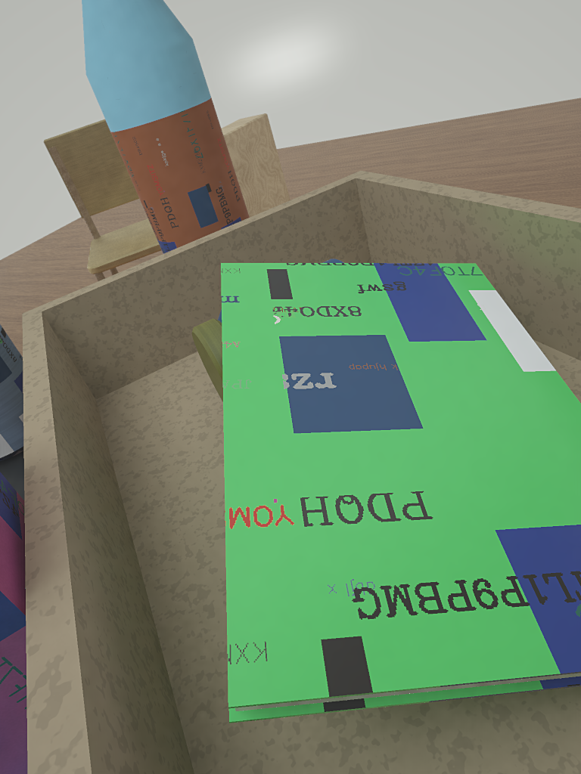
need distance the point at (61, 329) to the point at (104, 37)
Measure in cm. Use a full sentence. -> The actual distance between the point at (61, 329) and the point at (104, 37) is close to 18.3 cm.
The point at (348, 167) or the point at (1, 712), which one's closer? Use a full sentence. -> In this photo, of the point at (1, 712) and the point at (348, 167), the one closer to the camera is the point at (1, 712).
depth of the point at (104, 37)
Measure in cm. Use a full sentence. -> The camera is separated from the point at (104, 37) by 31.8 cm.
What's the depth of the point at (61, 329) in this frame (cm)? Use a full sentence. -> The estimated depth of the point at (61, 329) from the camera is 33.5 cm.
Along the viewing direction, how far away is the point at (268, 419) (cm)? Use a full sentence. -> Seen from the camera, the point at (268, 419) lies at a depth of 17.7 cm.
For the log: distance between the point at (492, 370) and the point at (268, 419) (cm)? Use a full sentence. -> The point at (268, 419) lies at a distance from the point at (492, 370) of about 9.4 cm.
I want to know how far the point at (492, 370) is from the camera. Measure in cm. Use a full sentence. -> Measured from the camera, the point at (492, 370) is 20.5 cm away.
